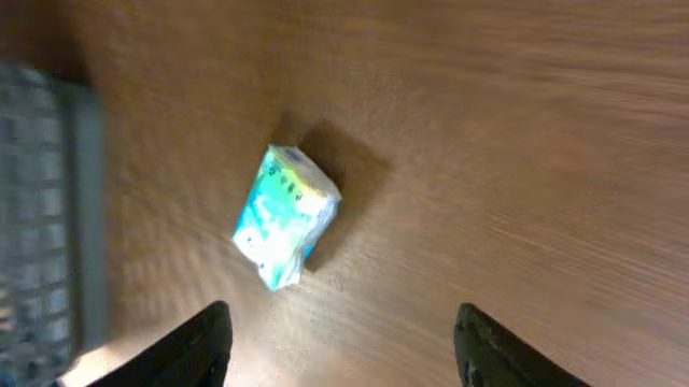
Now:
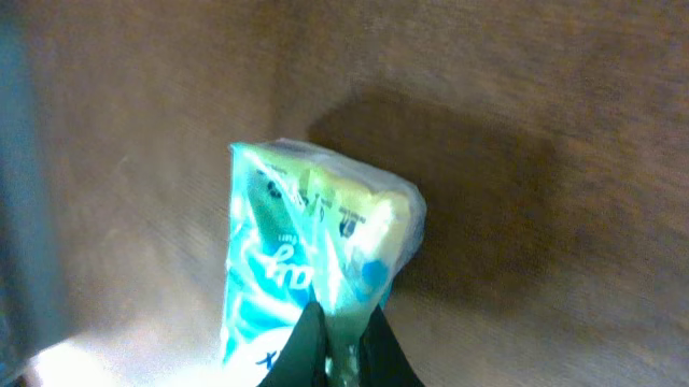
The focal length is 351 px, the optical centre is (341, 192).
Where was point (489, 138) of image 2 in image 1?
[367, 174]
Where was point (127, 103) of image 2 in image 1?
[186, 162]
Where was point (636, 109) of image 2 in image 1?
[408, 163]
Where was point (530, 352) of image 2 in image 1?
[391, 262]
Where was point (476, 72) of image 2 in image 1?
[360, 150]
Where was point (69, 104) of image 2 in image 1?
[136, 163]
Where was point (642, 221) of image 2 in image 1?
[415, 201]
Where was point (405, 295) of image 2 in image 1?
[342, 248]
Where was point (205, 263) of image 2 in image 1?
[235, 255]
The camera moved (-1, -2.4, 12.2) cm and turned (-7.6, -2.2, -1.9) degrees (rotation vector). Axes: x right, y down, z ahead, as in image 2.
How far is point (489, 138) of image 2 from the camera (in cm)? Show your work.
In image 1: (367, 174)
Lens distortion: small
Without the rotation = (367, 174) rotated by (7.6, 2.2, 1.9) degrees = (383, 128)
Shift in x = 383 - 489 = -106 px
Pixels from centre = 383 - 341 = 42 px
Depth = (focal length · move right - pixels from centre · move ahead) / shift = (351 · (-1) - 42 · 12.2) / (-106) = (-351 - 512.4) / (-106) = -863.4 / (-106) = 8.1 cm
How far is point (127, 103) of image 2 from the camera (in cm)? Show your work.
In image 1: (186, 162)
Lens distortion: small
Without the rotation = (186, 162) rotated by (7.6, 2.2, 1.9) degrees = (201, 110)
Shift in x = 201 - 127 = 74 px
Pixels from centre = 201 - 341 = -140 px
Depth = (focal length · move right - pixels from centre · move ahead) / shift = (351 · (-1) - (-140) · 12.2) / 74 = (-351 - (-1708)) / 74 = 1357 / 74 = 18.3 cm
